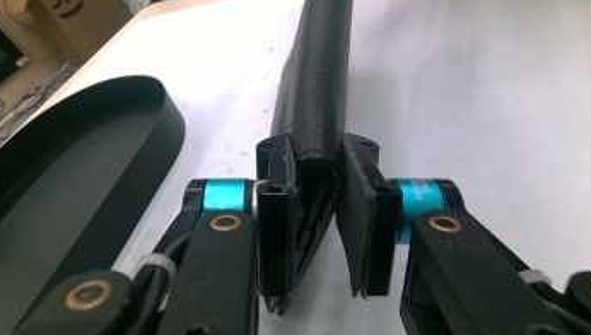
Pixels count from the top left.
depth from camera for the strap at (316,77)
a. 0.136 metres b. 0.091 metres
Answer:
a
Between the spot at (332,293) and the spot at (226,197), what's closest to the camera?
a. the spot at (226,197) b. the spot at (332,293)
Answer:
a
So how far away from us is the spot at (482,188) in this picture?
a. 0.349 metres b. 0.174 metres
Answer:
b
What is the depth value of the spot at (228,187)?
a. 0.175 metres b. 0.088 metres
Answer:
b
